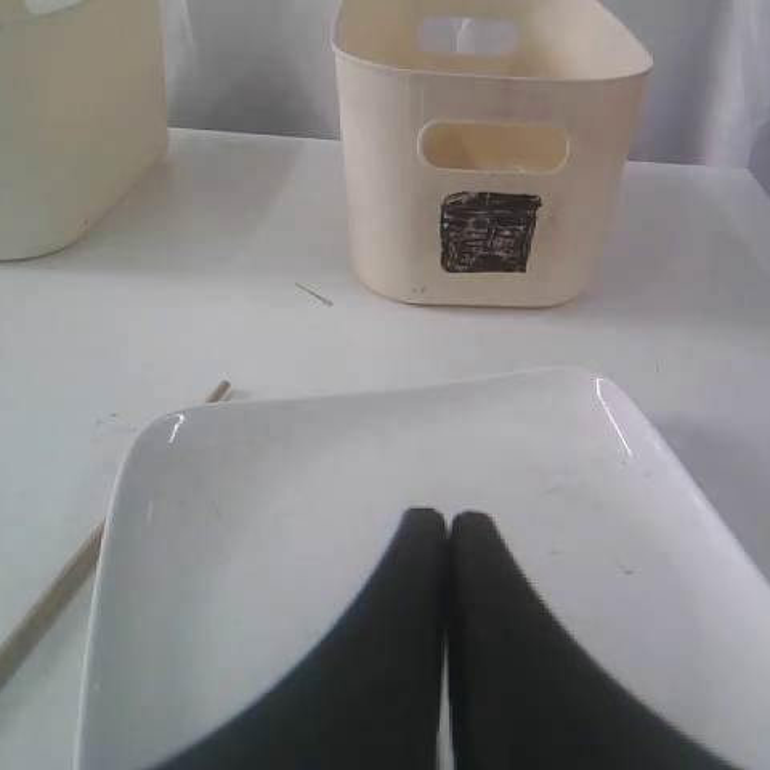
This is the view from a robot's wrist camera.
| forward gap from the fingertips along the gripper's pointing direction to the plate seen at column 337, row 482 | 22 cm |
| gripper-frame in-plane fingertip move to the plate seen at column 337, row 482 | 5 cm left; 11 cm down |
